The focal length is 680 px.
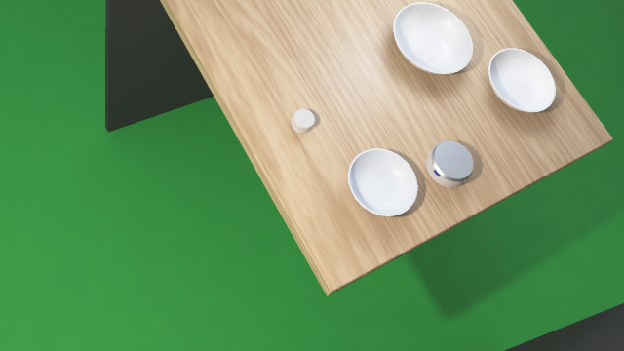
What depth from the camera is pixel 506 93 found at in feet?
4.50

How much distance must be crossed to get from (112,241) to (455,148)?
1.11 metres

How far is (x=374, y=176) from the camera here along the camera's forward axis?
3.957 ft

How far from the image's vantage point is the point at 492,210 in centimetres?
233.2

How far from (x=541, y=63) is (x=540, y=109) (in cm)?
11.7

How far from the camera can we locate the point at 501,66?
139.1cm

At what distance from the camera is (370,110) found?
126.9cm

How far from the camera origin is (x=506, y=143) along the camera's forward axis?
132.1 cm

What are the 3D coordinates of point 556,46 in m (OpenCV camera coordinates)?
(1.013, -0.536, 2.757)

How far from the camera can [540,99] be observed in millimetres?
1374

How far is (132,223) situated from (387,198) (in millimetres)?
1029

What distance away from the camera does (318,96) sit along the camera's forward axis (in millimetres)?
1252

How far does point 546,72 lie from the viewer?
1386 mm

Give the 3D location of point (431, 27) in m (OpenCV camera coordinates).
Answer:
(0.247, -0.305, 1.386)

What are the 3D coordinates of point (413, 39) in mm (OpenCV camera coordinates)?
(207, -276, 1367)
